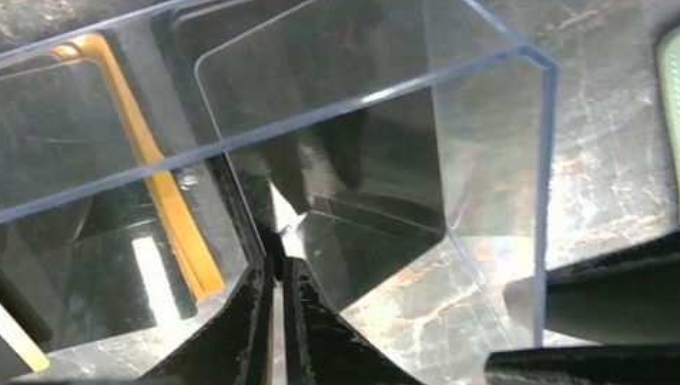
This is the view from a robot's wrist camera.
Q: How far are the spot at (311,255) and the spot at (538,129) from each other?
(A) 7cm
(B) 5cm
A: A
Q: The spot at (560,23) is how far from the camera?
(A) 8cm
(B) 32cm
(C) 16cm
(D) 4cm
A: C
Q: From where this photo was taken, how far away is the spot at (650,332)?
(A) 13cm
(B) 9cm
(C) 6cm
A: A
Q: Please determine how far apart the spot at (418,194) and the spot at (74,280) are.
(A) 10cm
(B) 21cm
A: A
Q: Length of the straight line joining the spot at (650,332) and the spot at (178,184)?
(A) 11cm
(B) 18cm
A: A
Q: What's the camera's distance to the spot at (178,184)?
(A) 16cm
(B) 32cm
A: A
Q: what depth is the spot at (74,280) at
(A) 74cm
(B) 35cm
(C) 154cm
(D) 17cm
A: D
